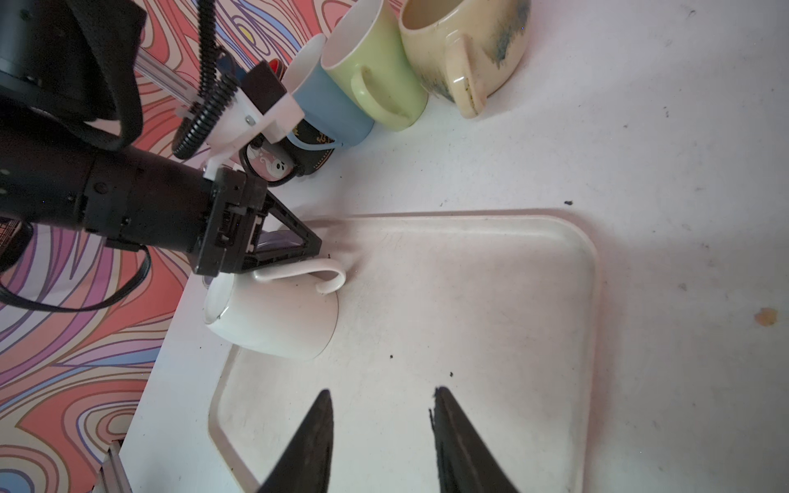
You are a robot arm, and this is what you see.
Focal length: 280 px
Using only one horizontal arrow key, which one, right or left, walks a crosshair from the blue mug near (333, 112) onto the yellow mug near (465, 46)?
right
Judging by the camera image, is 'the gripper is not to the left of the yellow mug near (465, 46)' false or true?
false
